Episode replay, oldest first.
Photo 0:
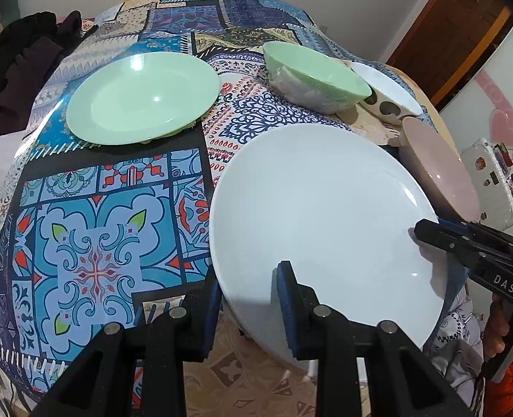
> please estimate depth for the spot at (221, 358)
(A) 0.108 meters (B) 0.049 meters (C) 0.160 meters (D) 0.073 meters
(A)
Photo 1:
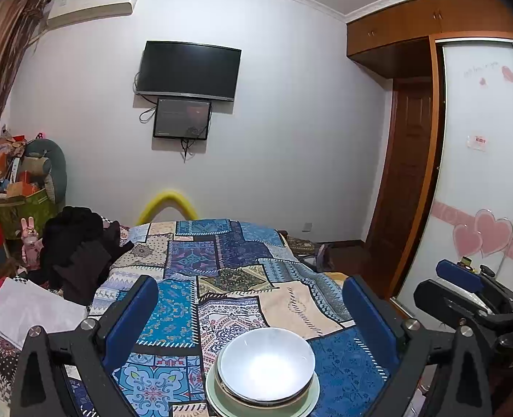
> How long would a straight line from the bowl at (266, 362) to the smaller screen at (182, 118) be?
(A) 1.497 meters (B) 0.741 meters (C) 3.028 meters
(A)
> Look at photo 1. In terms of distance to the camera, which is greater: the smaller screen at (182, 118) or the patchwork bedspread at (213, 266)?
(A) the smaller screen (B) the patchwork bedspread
(A)
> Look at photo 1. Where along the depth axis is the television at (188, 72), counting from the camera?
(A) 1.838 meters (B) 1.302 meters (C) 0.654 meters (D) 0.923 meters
(B)
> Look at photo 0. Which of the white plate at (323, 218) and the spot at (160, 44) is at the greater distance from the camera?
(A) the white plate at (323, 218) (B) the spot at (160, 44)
(B)
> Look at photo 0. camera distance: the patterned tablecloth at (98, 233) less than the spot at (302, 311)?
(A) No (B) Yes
(A)
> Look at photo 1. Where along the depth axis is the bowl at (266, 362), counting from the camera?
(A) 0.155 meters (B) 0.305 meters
(B)
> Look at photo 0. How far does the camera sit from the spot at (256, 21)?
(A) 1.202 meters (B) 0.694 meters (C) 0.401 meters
(C)
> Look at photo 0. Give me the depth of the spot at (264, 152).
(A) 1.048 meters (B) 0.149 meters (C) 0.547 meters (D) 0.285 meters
(B)
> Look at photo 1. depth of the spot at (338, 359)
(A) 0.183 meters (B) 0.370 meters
(B)
